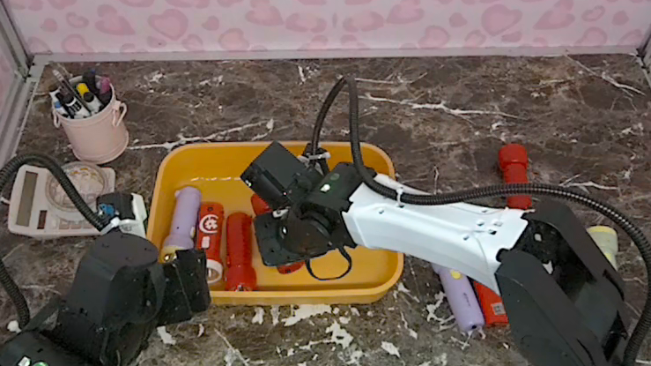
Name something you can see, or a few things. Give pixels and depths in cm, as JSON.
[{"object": "pink pen cup", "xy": [99, 138], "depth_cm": 107.1}]
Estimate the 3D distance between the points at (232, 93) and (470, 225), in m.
0.671
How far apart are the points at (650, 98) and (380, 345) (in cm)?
67.2
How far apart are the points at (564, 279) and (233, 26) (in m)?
0.804
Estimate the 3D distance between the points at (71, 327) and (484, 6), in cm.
90.1
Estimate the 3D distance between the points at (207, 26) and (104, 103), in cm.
28.1
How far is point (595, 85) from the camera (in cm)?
118.7
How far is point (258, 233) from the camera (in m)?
0.835
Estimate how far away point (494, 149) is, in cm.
107.6
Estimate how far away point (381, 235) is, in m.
0.648
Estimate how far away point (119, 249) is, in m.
0.578
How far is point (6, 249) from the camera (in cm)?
98.7
